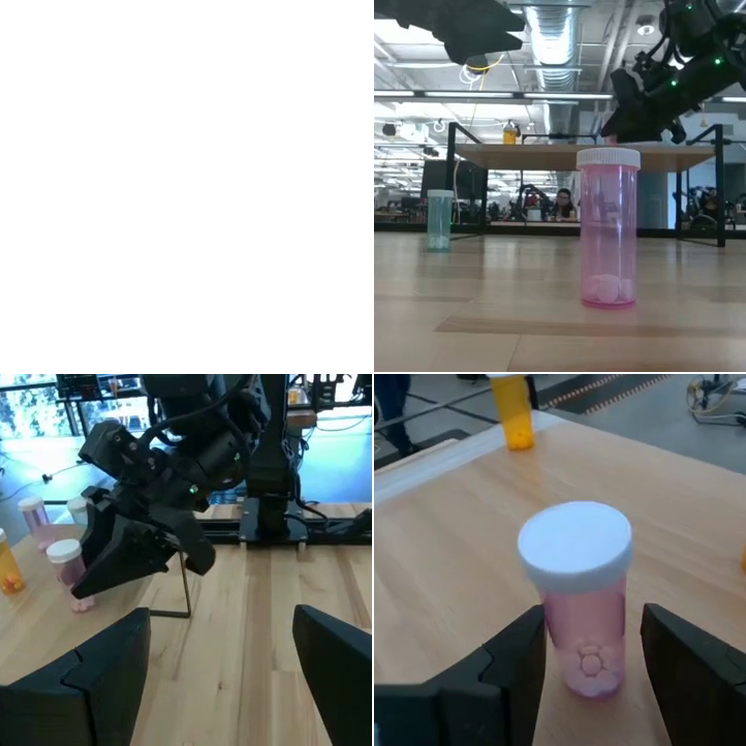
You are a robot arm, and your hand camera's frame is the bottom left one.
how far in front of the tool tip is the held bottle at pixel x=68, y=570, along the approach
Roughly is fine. 18 centimetres in the pointing direction.
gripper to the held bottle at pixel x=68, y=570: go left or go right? The held bottle at pixel x=68, y=570? left.
